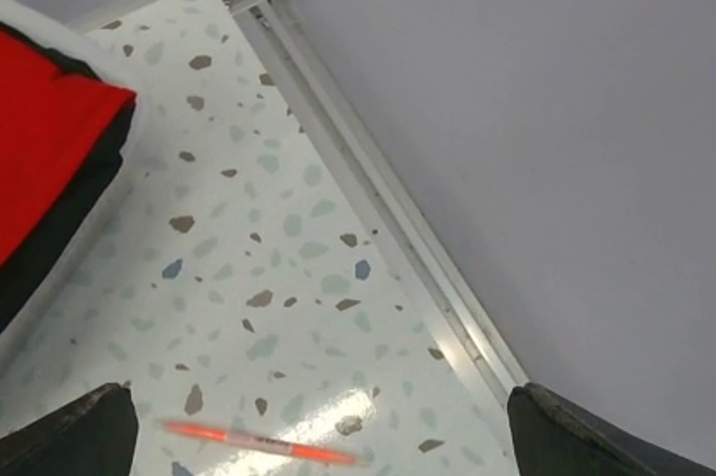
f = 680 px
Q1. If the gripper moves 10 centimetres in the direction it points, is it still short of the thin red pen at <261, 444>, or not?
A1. yep

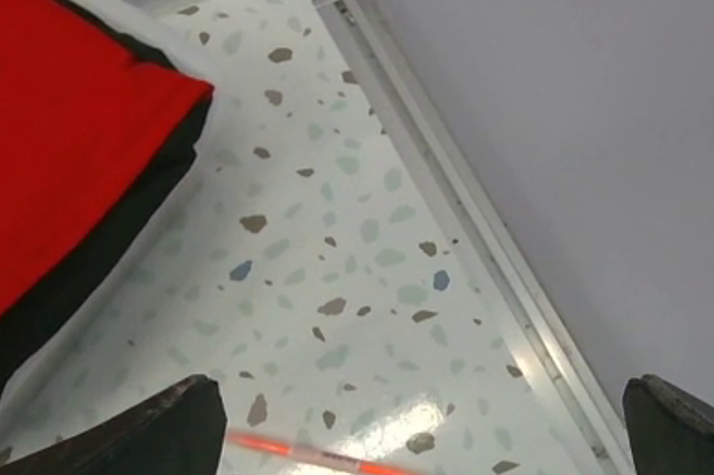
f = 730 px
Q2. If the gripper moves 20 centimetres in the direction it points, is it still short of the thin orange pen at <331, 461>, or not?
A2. nope

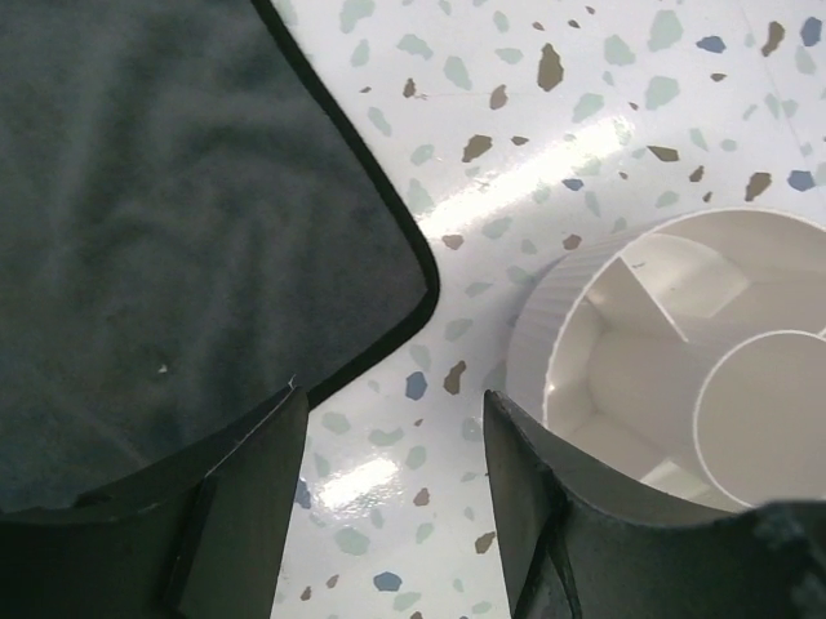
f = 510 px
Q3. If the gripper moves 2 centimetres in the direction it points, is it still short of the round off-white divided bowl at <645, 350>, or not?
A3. yep

